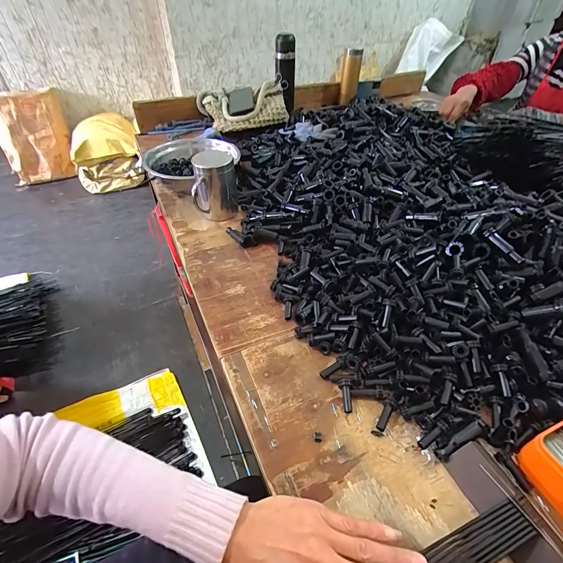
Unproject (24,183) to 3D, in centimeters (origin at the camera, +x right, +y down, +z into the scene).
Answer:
(-166.6, -63.8, 212.3)

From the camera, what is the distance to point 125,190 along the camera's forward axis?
2111 mm

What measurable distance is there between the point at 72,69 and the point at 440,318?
277.0cm

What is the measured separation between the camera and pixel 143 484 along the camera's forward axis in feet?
1.036

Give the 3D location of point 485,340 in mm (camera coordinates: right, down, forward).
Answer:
(265, 77, 425)

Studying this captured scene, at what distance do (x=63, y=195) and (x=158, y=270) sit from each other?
96.7cm

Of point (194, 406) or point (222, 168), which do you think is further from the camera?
point (194, 406)

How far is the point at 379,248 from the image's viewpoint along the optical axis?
20.05 inches

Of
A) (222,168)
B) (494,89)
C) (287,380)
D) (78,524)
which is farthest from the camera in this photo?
(494,89)

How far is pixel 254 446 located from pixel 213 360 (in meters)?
0.781

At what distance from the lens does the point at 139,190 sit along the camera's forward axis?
2090 millimetres

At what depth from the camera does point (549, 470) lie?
0.322 metres

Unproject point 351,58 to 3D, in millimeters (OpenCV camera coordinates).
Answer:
(232, -742, 1089)

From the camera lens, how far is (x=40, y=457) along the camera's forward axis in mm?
314

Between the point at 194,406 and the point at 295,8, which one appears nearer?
the point at 194,406

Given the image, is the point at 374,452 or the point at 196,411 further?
the point at 196,411

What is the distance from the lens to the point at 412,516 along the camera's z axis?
0.317 metres

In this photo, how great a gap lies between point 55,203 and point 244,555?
7.498 feet

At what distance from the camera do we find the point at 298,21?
7.417ft

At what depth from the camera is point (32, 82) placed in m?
1.970

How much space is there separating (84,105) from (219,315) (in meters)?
2.453

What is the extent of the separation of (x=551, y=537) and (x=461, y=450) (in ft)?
0.286

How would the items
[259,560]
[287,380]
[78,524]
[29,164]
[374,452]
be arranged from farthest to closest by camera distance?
1. [29,164]
2. [78,524]
3. [287,380]
4. [374,452]
5. [259,560]
